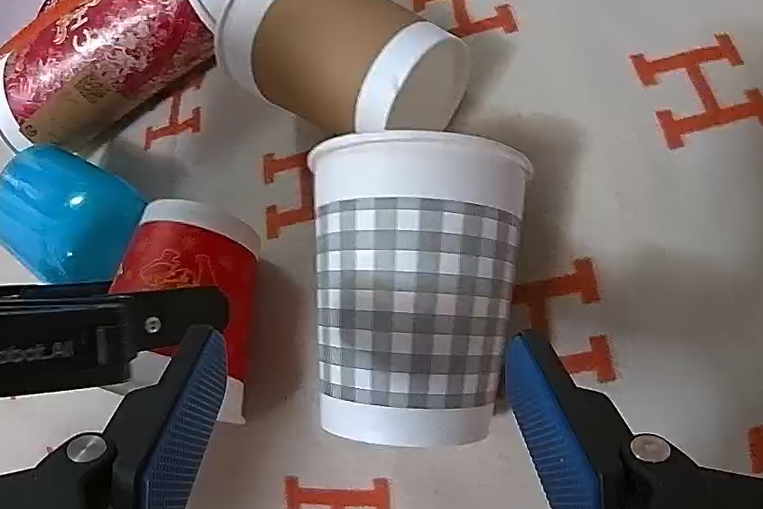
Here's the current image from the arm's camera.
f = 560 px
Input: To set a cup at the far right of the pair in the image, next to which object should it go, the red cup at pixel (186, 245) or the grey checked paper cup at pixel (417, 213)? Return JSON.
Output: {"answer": "the grey checked paper cup"}
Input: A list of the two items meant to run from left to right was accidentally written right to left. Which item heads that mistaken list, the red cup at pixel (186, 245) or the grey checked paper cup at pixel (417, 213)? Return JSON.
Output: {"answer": "the grey checked paper cup"}
